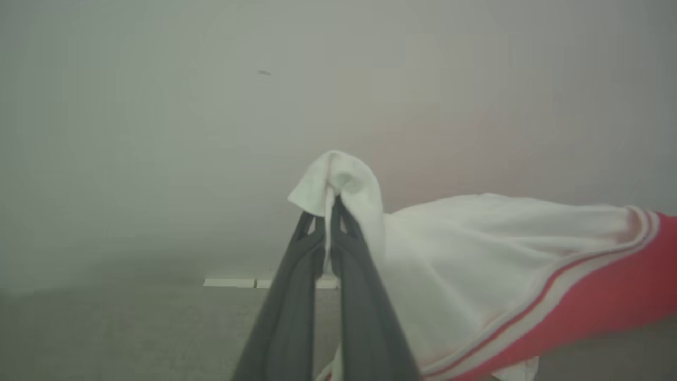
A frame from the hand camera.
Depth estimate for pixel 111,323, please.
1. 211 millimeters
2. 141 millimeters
1
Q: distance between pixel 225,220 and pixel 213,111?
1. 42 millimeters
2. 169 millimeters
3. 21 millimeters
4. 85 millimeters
2
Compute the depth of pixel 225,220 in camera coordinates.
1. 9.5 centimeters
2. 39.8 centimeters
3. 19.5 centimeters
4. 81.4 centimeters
2
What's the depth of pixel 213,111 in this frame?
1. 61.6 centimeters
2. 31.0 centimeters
2
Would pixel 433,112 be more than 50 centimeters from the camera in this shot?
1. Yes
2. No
2
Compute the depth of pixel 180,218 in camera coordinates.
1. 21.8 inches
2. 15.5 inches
2
